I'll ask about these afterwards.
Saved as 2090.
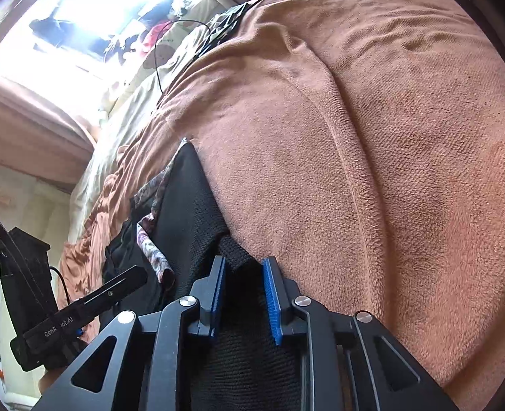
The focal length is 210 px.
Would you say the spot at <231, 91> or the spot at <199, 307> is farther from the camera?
spot at <231, 91>
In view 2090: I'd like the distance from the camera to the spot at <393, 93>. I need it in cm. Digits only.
11.2
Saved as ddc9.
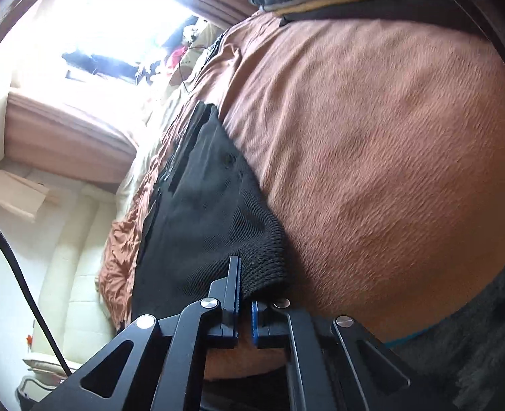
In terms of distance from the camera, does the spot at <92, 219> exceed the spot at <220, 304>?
yes
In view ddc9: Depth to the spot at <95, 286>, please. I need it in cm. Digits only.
106.0
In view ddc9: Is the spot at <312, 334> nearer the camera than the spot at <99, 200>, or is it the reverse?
spot at <312, 334>
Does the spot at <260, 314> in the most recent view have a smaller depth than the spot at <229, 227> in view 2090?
yes
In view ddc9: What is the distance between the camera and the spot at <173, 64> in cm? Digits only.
142.5
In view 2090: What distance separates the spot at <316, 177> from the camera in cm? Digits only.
13.5
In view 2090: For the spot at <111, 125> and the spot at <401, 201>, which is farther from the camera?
spot at <111, 125>
